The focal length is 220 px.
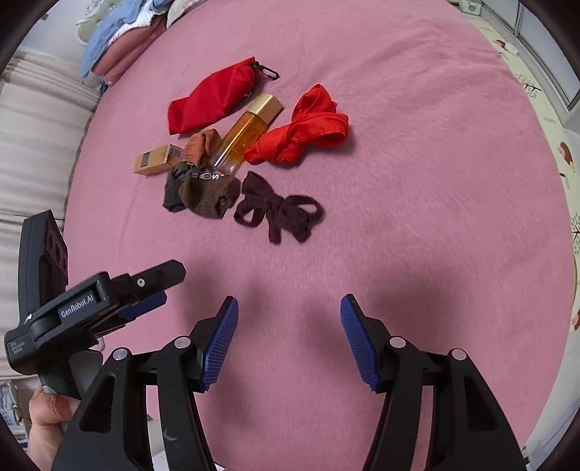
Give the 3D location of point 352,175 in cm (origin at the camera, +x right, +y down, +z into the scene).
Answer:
(6.4, -6.8, 21.1)

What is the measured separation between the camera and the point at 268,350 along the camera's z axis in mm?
230

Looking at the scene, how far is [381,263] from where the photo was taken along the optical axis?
0.633 feet

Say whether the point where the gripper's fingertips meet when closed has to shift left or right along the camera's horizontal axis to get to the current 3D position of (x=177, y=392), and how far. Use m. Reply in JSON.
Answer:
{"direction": "left", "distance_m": 0.037}

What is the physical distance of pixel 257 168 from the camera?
0.260 metres

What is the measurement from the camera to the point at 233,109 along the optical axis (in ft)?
0.946

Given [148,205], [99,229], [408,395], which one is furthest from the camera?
[99,229]

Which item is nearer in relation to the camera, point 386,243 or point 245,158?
point 386,243

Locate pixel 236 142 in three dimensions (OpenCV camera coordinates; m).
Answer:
(-0.065, -0.125, 0.252)

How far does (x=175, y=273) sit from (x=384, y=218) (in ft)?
0.608

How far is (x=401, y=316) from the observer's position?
18.0 centimetres

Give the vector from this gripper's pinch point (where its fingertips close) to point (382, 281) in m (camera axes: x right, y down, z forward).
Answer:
(0.085, -0.001, 0.062)

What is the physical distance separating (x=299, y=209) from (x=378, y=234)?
80 millimetres

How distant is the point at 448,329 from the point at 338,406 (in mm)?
140

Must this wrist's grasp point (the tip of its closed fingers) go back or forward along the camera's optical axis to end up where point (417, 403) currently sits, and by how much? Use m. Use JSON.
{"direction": "back", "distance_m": 0.082}

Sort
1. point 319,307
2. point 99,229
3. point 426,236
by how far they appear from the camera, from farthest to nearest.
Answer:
1. point 99,229
2. point 319,307
3. point 426,236

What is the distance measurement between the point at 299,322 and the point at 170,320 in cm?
21.9

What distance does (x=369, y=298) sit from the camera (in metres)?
0.194

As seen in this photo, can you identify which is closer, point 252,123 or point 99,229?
point 252,123

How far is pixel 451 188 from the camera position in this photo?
169 mm

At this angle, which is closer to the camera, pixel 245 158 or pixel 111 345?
pixel 245 158

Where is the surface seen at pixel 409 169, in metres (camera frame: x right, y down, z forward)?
(0.119, -0.073, 0.188)

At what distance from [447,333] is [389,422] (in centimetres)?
17.2

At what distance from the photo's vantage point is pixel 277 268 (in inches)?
9.26

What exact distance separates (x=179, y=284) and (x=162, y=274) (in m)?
0.180

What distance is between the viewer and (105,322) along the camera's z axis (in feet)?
0.502

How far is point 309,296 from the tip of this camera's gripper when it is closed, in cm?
9.2
